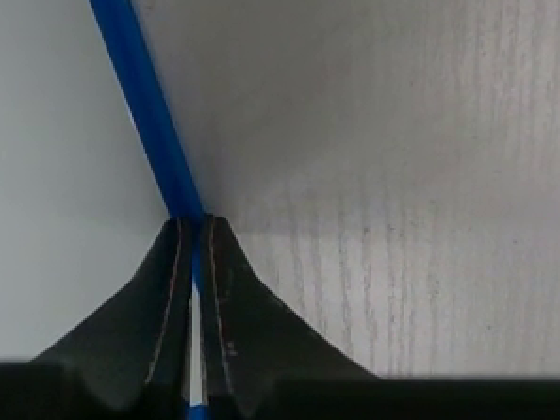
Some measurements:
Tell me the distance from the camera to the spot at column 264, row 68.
5.3 inches
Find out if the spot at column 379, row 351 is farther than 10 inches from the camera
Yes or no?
no
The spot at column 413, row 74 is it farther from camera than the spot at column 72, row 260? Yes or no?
no
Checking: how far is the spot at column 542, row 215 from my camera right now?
5.8 inches
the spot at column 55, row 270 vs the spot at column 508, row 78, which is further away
the spot at column 55, row 270
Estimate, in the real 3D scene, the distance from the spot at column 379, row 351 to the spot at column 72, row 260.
2.8 inches
